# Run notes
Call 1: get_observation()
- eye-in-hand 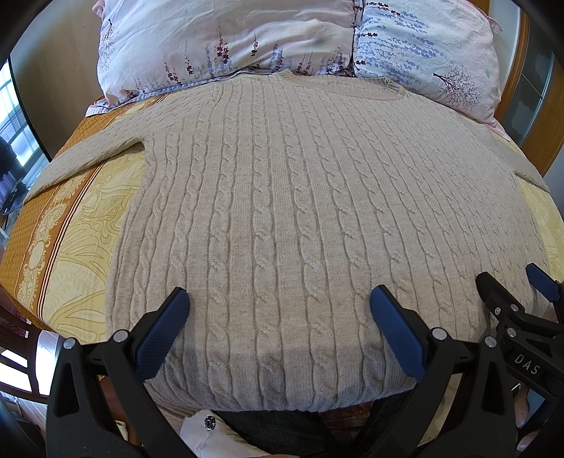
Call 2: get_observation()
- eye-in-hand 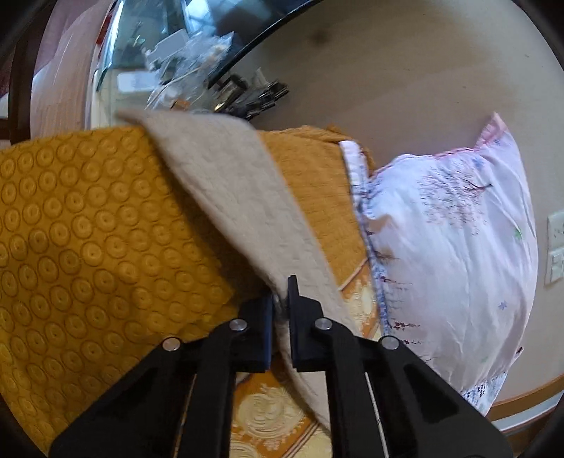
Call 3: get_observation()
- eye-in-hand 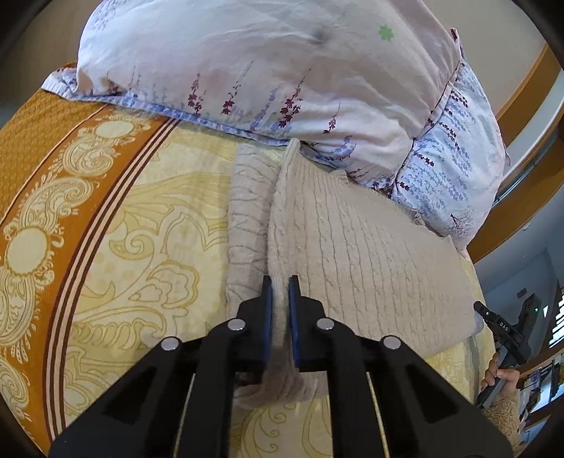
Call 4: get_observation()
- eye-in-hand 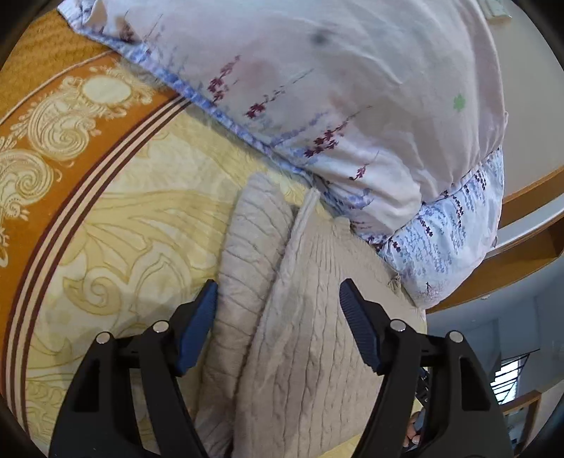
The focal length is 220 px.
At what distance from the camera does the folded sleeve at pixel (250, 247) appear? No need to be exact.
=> The camera is 13 cm from the folded sleeve at pixel (250, 247).
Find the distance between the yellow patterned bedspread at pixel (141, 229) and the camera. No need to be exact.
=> Close to 10 cm.
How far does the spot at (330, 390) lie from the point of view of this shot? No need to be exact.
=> I'd say 13 cm.
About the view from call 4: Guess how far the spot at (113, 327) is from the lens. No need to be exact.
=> 7 cm or so.
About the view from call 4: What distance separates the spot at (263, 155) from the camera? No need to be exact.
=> Around 20 cm.
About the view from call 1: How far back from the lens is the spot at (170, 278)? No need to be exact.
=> Roughly 11 cm.
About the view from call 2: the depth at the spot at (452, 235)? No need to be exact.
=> 23 cm, roughly.
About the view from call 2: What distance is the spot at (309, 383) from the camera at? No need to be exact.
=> It's roughly 14 cm from the lens.
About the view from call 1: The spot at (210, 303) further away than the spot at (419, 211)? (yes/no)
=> no
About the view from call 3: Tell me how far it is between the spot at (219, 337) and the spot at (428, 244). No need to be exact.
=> Looks like 32 cm.
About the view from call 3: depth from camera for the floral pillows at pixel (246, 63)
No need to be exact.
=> It's 16 cm away.
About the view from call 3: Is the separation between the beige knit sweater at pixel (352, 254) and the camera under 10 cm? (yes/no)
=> no
